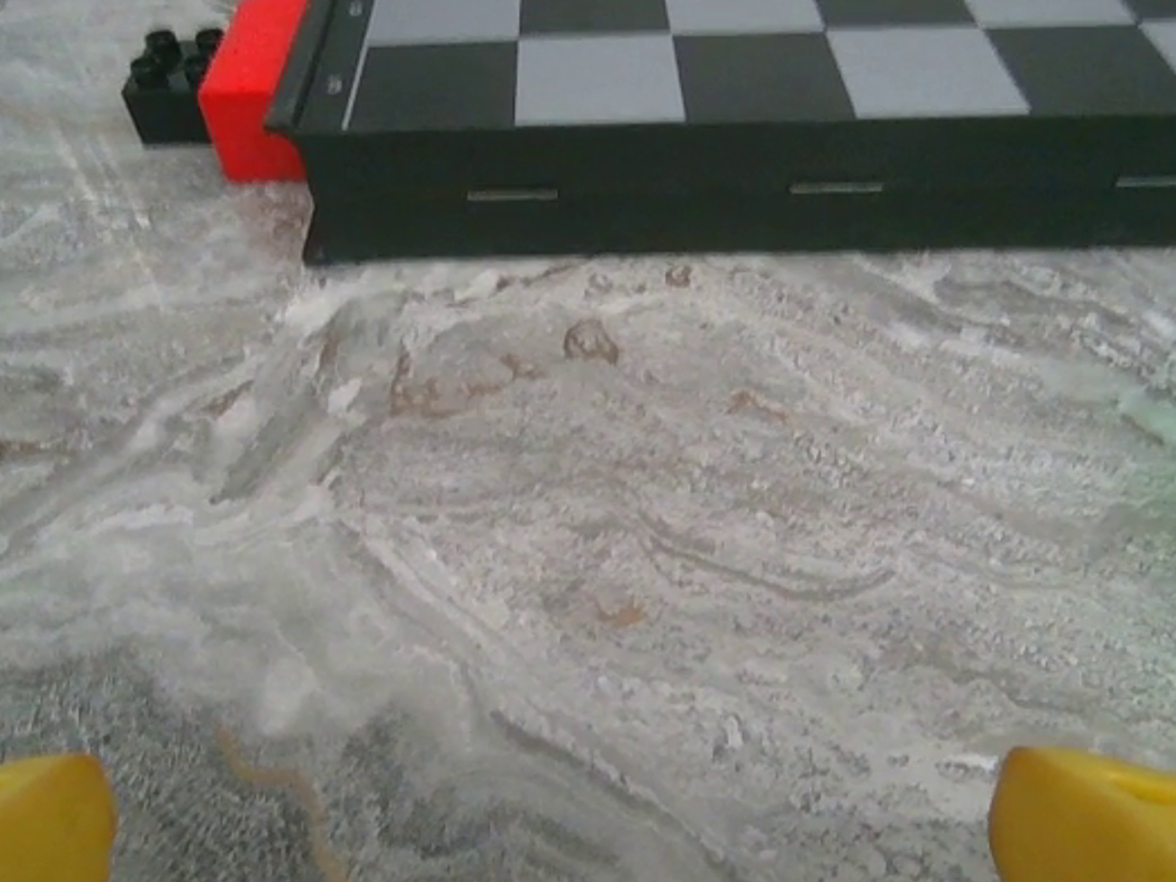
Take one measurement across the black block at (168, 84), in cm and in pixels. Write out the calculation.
Real size ≈ 3.4 cm
Edges: (161, 143), (175, 35)
Size in pixels = √((175 - 161)² + (143 - 35)²) = 109 px
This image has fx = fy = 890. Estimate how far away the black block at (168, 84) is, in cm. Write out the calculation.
Depth = focal length × real size / size in pixels = 890 × 3.4 / 109 = 27.8 cm
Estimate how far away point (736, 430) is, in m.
0.200
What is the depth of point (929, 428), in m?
0.198
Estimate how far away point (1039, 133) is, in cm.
20.3
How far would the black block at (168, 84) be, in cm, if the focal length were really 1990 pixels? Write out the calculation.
Depth = focal length × real size / size in pixels = 1990 × 3.4 / 109 = 62.1 cm
